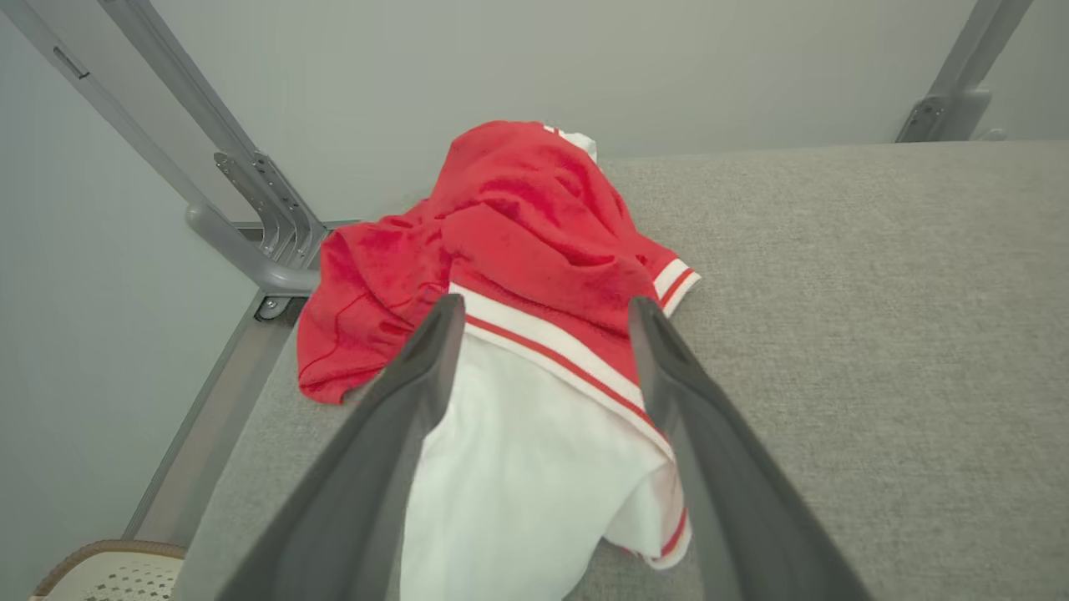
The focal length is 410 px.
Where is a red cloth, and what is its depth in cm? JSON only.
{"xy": [521, 232], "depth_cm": 18.1}
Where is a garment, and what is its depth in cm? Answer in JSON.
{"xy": [547, 477], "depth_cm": 14.2}
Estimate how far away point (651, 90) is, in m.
0.509
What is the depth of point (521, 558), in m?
0.138
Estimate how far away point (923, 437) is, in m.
0.149
